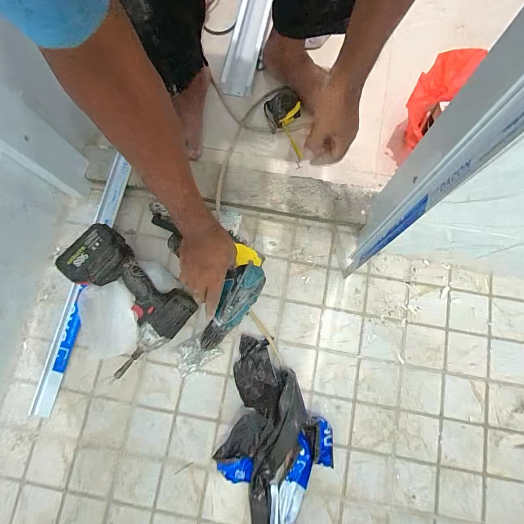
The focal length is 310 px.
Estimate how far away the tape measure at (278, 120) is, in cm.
72.8
